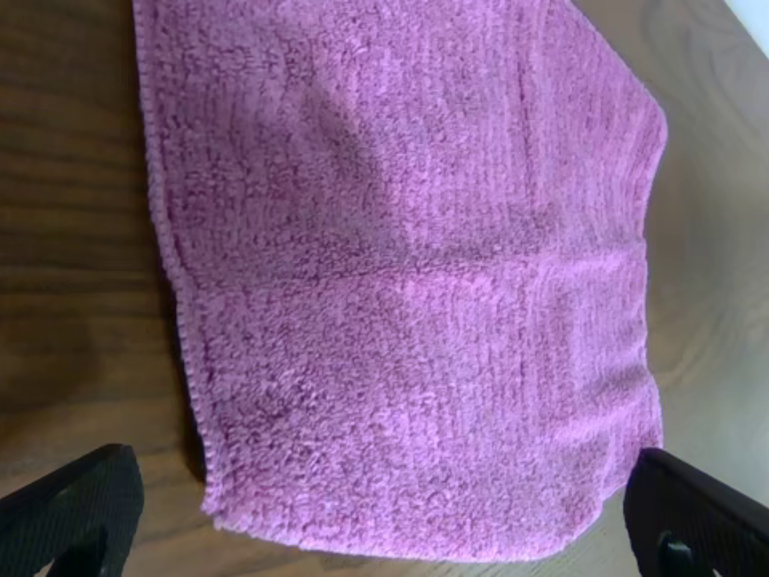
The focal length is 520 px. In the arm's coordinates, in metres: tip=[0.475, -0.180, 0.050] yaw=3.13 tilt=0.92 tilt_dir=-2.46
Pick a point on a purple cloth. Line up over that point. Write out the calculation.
Purple cloth: pixel (404, 146)
Going straight down, the gripper lands at: (235, 433)
Gap right in the image: about 0.063 m
Gap up in the image: about 0.091 m
Image right, in the arm's axes = (cos(yaw), sin(yaw)) = (cos(3.13), sin(3.13)) = (-1.000, 0.012)
Image up, in the arm's axes = (-sin(yaw), cos(yaw)) = (-0.012, -1.000)
Move = gap right * image right + gap up * image up = 0.063 * (-1.000, 0.012) + 0.091 * (-0.012, -1.000) = (-0.064, -0.090) m
New position = tip + move = (0.475, -0.180) + (-0.064, -0.090) = (0.411, -0.270) m
Length of the move = sqrt((-0.064)^2 + (-0.090)^2) = 0.110 m
Lined up to begin with (within 0.02 m)? 0.110 >= 0.02, so no
